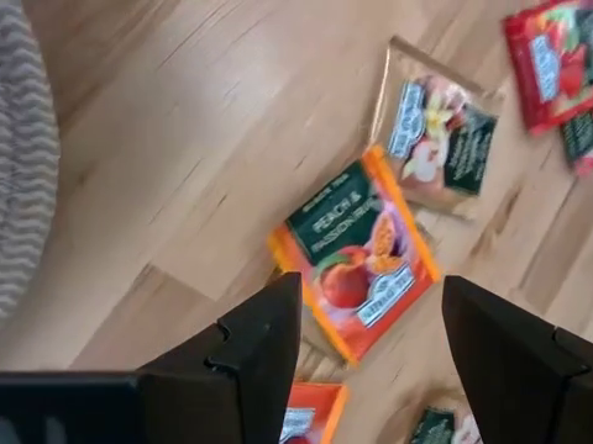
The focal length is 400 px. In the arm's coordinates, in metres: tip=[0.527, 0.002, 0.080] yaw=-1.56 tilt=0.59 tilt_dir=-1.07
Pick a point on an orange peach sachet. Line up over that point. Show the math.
Orange peach sachet: at (355, 252)
Spot straight below the gripper: (293, 261)
Offset right in the picture ≈ 0.025 m
Offset up in the picture ≈ 0.002 m
Picture right, in the arm's axes = (cos(yaw), sin(yaw)) = (cos(-1.56), sin(-1.56)) = (0.011, -1.000)
Picture up, in the arm's axes = (-sin(yaw), cos(yaw)) = (1.000, 0.011)
Move = offset right × picture right + offset up × picture up = 0.025 × (0.011, -1.000) + 0.002 × (1.000, 0.011) = (0.002, -0.025) m
Goal = tip + move = (0.527, 0.002) + (0.002, -0.025) = (0.529, -0.023) m
Distance to move = √(0.002² + (-0.025)²) = 0.025 m
Lined up to begin with (within 0.02 m)? 0.025 ≥ 0.02, so no
